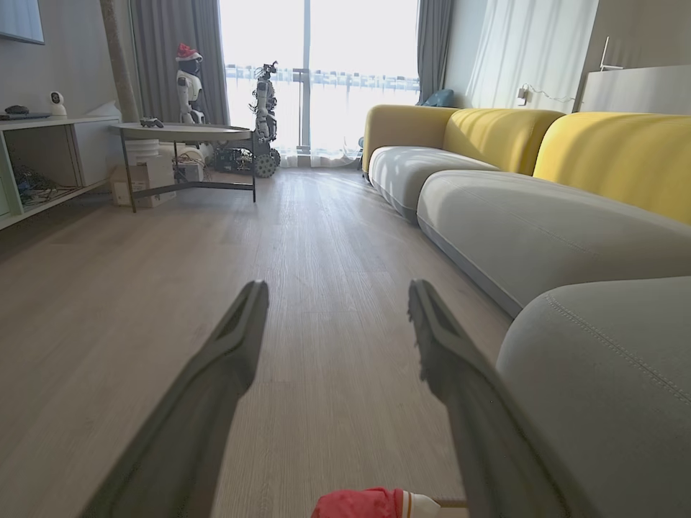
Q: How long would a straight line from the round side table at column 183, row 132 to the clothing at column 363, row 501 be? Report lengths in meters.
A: Somewhere around 1.95 meters.
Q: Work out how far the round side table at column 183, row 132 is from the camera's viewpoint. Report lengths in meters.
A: Estimated at 1.86 meters.
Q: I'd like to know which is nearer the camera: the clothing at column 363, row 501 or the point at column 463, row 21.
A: The clothing at column 363, row 501 is in front.
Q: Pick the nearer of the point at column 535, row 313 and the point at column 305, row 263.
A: The point at column 535, row 313 is closer to the camera.
